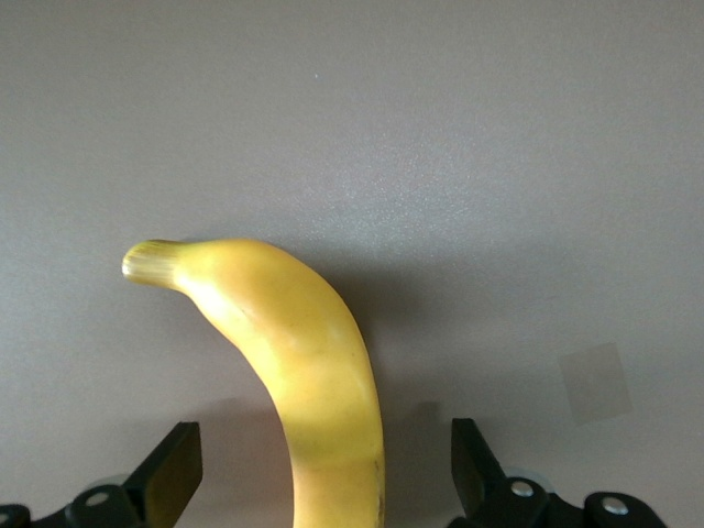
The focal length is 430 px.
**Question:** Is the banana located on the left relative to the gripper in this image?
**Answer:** Yes.

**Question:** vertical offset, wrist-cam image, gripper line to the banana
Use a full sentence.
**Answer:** Relative to where the jaws point in the wrist view, the banana is 0.051 m up.

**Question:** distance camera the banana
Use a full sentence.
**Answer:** The banana has a depth from the camera of 0.138 m.

